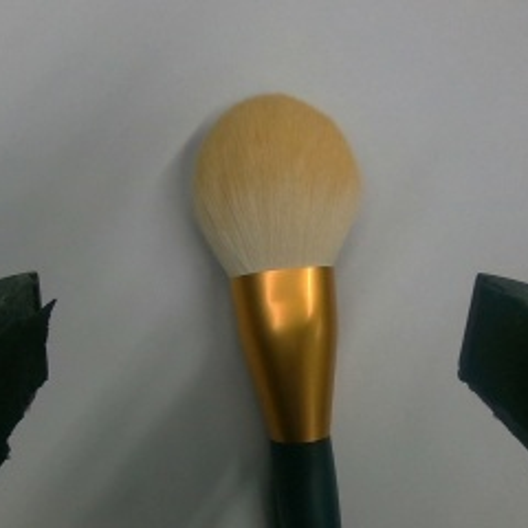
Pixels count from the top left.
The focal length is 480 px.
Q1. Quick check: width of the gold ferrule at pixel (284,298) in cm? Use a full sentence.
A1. The real width of the gold ferrule at pixel (284,298) is roughly 2.4 cm.

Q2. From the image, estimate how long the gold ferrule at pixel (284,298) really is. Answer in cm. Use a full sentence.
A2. Physically, the gold ferrule at pixel (284,298) is about 4.5 cm in length.

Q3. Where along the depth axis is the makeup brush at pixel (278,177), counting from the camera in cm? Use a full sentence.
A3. The estimated depth of the makeup brush at pixel (278,177) from the camera is 12.5 cm.

